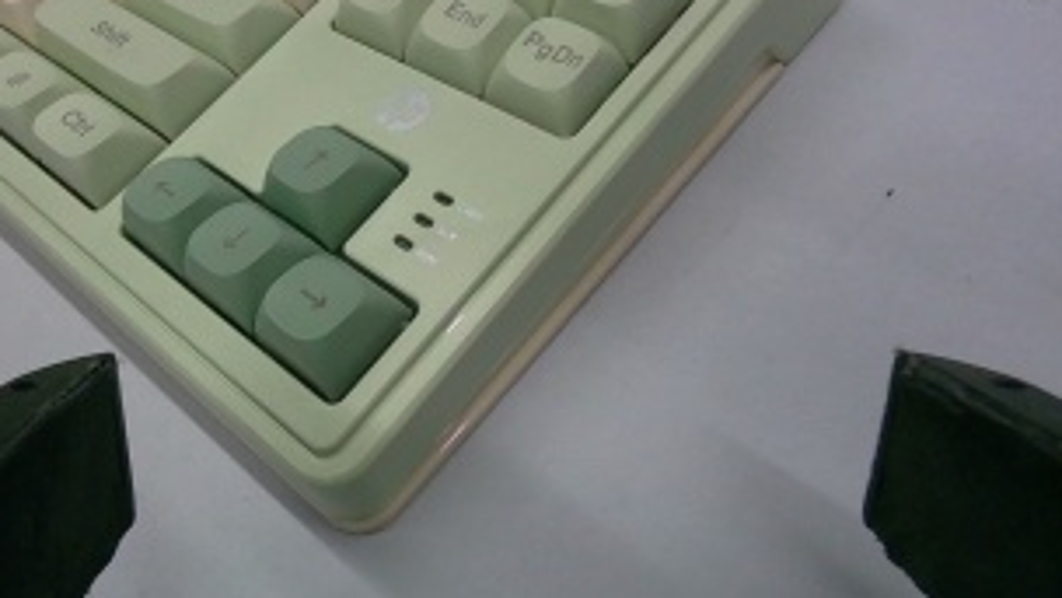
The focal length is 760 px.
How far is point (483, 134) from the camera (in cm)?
12.7
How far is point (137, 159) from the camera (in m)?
0.142
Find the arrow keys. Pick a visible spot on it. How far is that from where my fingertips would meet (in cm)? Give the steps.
Where the fingertips would meet: pixel (485, 369), depth ≈ 11.2 cm
Arrow keys: pixel (263, 236), depth ≈ 12.1 cm
Forward = object depth - fingertip depth = 12.1 - 11.2 = 0.9 cm
Right of the fingertips ≈ -3.4 cm
Down from the fingertips ≈ -2.1 cm
Straight-line distance = √(forward² + right² + down²) = √(0.9² + (-3.4)² + (-2.1)²) = 4.1 cm
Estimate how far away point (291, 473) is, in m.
0.112
